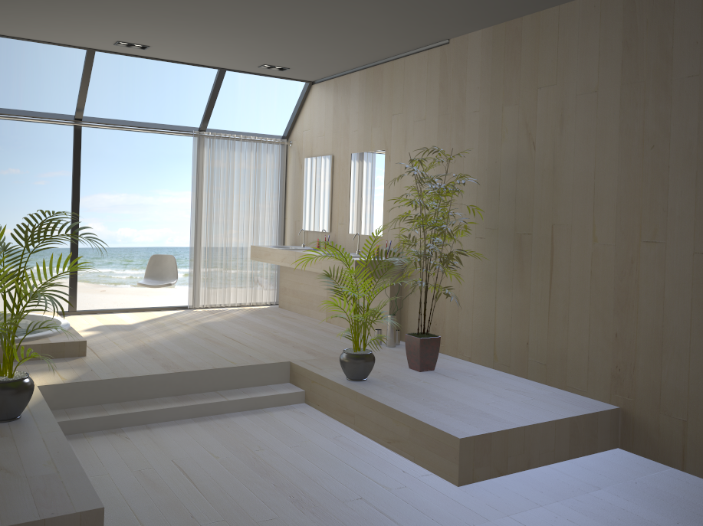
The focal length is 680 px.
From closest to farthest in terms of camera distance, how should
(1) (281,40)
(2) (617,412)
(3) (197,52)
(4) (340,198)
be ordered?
(2) (617,412), (1) (281,40), (3) (197,52), (4) (340,198)

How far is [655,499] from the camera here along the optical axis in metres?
3.65

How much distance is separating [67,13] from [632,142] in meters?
4.47

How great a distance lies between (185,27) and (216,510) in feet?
13.4

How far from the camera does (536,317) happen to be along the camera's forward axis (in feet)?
16.5

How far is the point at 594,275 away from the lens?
180 inches

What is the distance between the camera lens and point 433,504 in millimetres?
3519

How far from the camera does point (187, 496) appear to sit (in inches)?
139

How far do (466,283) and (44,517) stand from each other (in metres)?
3.78

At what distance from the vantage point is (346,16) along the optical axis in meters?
5.25

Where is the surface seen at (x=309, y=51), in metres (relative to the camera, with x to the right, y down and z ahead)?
(-0.41, -2.05, 6.47)

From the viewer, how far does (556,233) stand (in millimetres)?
4846

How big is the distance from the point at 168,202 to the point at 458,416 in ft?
48.8

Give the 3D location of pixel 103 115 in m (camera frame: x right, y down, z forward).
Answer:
(-6.25, -3.71, 17.00)

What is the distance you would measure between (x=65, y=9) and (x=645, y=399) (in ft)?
16.9

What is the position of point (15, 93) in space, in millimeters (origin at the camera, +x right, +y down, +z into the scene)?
(-7987, -4032, 16068)

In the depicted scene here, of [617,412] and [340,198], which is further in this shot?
[340,198]

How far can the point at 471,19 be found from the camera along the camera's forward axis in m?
5.21

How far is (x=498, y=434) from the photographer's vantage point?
3.87 metres

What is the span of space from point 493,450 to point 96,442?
2.39 metres

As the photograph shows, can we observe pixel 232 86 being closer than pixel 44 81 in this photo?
No

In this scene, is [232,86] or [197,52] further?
[232,86]

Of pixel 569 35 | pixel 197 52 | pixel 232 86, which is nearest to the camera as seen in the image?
pixel 569 35
